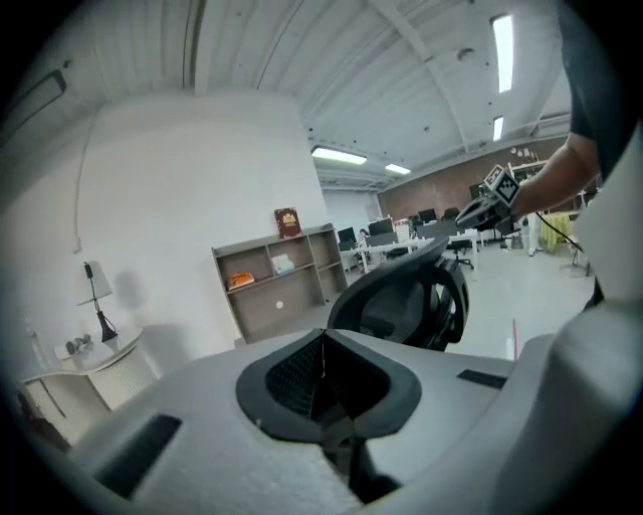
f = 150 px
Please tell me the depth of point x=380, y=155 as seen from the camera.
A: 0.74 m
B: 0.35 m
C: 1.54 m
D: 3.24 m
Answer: D
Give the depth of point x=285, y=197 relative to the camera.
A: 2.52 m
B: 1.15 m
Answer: B
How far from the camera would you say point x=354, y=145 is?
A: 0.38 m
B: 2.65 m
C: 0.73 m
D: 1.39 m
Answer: B
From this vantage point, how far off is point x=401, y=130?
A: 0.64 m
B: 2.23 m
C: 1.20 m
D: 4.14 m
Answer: B
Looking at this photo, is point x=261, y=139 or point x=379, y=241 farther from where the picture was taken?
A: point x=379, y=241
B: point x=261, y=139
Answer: A
